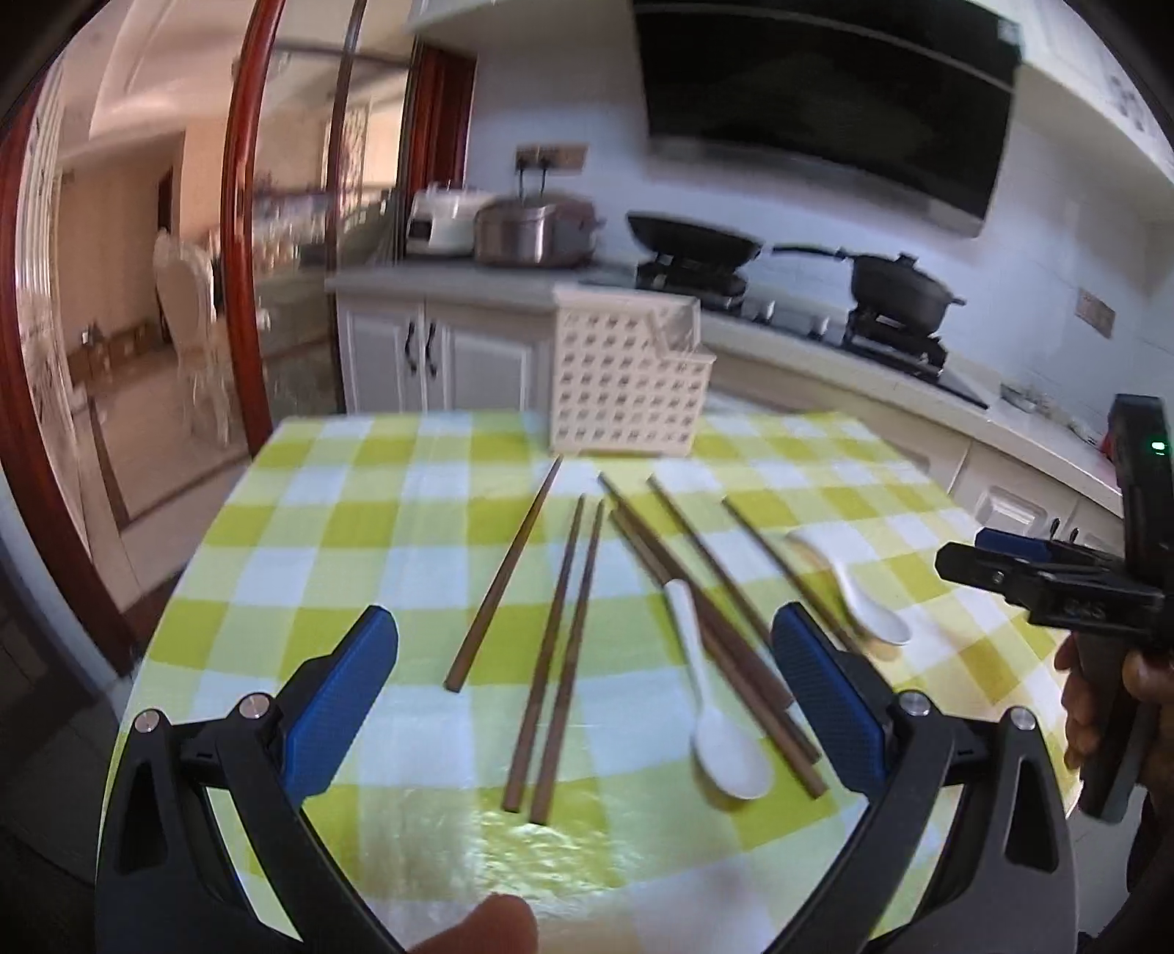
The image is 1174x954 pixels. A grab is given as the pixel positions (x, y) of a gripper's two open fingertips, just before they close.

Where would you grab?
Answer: [[821, 613], [870, 588]]

